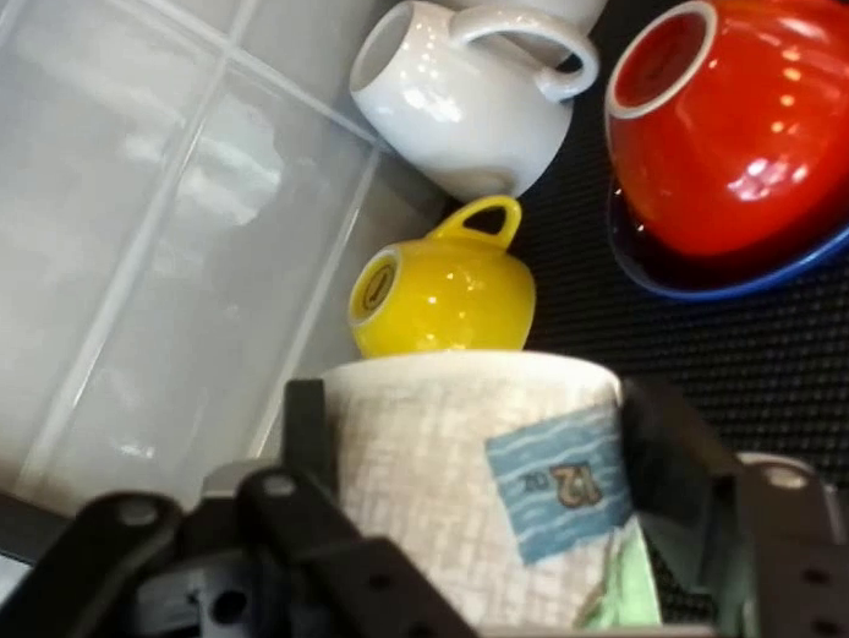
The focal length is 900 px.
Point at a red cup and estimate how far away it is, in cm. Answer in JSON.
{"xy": [754, 101], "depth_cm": 28.1}
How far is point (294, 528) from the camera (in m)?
0.112
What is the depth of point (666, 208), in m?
0.309
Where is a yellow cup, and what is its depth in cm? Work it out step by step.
Position in the image: (443, 290)
Opposite edges: (358, 280), (528, 271)
Size in pixels = √((528 - 358)² + (280 - 271)²) = 170 px
True size ≈ 8.2 cm
Distance = focal length × true size / size in pixels = 900 × 8.2 / 170 = 43.4 cm
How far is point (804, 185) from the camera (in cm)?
28.0
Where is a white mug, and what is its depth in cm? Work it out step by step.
Position in the image: (460, 97)
Opposite edges: (369, 35), (563, 138)
Size in pixels = √((563 - 369)² + (138 - 35)²) = 220 px
True size ≈ 11.7 cm
Distance = focal length × true size / size in pixels = 900 × 11.7 / 220 = 47.9 cm
